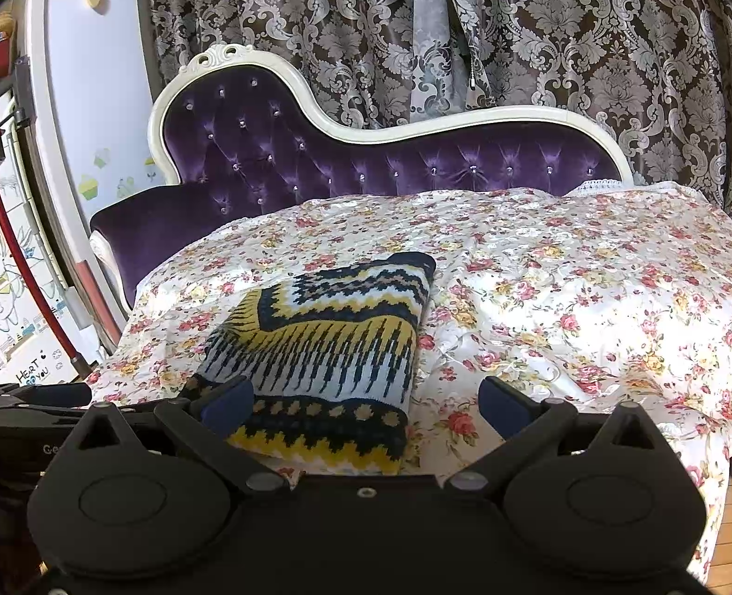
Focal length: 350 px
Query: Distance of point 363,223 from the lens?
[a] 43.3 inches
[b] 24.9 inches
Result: [b]
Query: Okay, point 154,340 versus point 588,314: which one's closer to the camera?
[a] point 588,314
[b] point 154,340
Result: [a]
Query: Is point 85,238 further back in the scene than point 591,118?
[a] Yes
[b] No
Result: [a]
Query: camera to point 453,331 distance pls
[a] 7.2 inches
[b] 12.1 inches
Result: [b]
